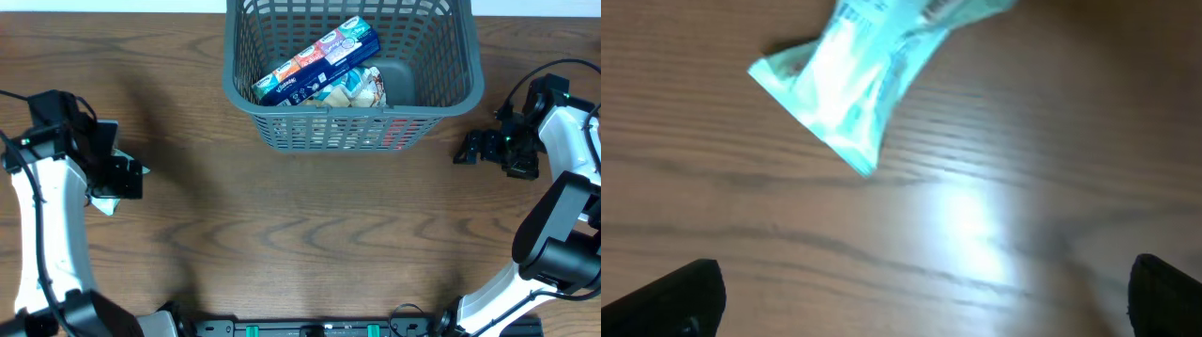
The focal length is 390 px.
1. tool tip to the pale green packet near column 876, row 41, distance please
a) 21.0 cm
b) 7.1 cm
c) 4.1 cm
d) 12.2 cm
d) 12.2 cm
